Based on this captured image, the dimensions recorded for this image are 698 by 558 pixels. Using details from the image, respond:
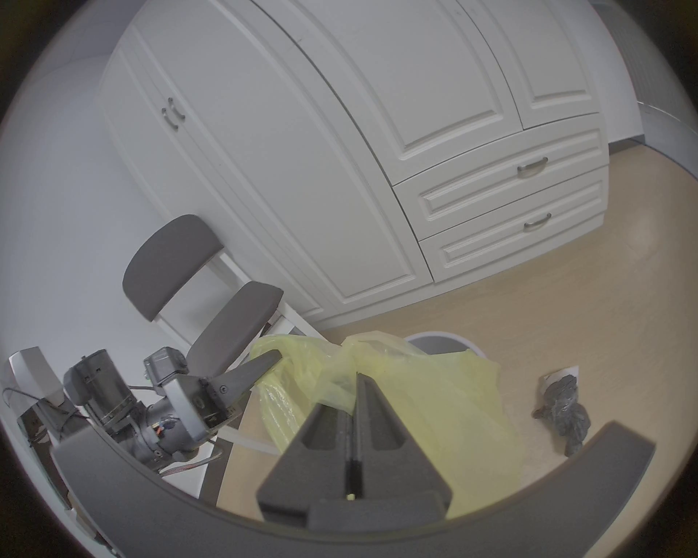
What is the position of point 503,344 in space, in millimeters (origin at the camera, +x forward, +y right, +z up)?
(420, 432, -182)

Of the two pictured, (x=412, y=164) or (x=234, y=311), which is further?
(x=234, y=311)

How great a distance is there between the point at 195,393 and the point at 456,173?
608 mm

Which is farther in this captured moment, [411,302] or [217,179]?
[411,302]

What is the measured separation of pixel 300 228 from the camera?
1.845ft

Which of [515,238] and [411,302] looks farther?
[411,302]

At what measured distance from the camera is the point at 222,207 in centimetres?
53.2

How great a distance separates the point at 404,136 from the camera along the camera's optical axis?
36.9 centimetres

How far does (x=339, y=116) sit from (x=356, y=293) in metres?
0.566

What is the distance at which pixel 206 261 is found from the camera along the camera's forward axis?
568 mm

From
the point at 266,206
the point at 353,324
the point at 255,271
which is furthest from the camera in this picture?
the point at 353,324

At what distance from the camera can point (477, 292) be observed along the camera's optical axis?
0.589 metres

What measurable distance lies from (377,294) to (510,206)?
0.526 m

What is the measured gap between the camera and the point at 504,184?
0.386 meters

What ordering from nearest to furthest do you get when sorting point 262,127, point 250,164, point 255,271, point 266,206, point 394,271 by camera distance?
point 262,127
point 250,164
point 266,206
point 394,271
point 255,271

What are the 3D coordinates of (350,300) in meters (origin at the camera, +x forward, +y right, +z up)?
(0.744, 0.006, -0.084)

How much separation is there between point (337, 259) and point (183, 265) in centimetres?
53.7

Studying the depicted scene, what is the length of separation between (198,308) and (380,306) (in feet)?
2.926

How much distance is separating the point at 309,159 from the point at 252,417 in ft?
3.517

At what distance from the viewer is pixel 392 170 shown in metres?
0.425

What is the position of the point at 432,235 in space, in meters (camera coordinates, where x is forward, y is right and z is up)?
(0.525, 0.246, 0.129)

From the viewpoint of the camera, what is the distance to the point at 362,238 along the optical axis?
1.849ft

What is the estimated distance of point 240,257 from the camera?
663 millimetres
